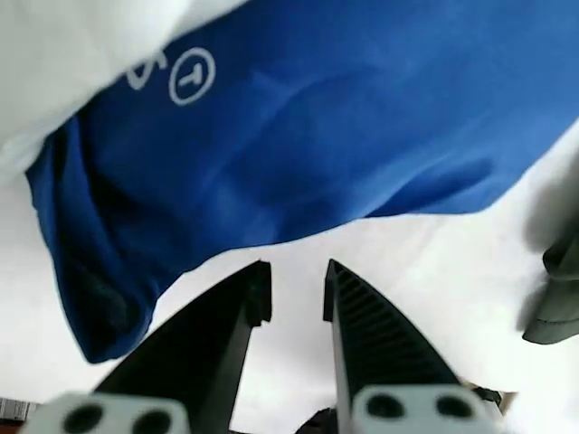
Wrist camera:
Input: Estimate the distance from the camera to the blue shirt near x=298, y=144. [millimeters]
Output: Roughly 79 millimeters
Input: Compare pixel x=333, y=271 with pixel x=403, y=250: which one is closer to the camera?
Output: Pixel x=333, y=271
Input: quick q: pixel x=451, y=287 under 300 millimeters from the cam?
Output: Yes
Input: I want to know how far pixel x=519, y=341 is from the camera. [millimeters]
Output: Roughly 235 millimeters
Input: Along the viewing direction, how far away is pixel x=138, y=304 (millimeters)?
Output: Roughly 103 millimeters
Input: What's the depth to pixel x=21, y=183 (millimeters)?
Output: Roughly 147 millimeters
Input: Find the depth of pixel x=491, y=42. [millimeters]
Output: Roughly 70 millimeters
